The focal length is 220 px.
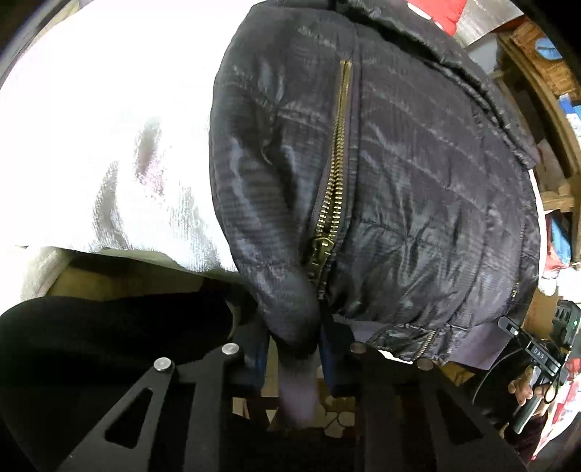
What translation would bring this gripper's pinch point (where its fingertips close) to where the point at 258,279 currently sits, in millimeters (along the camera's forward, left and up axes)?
(-42, 13, 22)

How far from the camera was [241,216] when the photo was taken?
8.4 centimetres

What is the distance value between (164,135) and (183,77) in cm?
4.3

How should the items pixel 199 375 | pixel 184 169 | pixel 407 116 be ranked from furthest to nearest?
pixel 407 116 → pixel 184 169 → pixel 199 375

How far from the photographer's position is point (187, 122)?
10.0cm

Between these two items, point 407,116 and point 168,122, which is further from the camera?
point 407,116

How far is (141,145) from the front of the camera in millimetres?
96

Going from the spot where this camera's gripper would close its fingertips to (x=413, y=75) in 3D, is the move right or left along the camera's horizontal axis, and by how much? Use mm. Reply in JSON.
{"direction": "right", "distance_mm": 106}

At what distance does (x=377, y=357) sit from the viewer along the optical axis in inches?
2.75

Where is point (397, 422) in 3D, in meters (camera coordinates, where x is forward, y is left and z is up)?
(0.039, -0.027, -0.045)

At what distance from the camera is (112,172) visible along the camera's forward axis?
3.64 inches

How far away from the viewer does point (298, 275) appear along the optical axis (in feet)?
0.30

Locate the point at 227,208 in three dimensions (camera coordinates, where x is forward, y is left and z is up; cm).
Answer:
(8.5, 2.5, 1.6)

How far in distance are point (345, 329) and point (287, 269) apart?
0.122 ft

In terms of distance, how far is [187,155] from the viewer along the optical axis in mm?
102

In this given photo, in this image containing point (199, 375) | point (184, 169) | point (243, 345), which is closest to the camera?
point (199, 375)

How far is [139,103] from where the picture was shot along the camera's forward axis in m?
0.09

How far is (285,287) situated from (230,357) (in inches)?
1.41

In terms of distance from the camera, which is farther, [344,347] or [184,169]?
[184,169]

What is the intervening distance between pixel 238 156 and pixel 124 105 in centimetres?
10.1

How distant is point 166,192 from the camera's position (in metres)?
0.10

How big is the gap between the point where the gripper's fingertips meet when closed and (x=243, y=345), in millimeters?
53

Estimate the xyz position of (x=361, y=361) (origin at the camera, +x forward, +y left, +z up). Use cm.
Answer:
(6.8, -2.5, -3.9)

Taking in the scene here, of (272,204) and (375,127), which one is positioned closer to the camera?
(272,204)

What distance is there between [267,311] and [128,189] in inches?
3.91
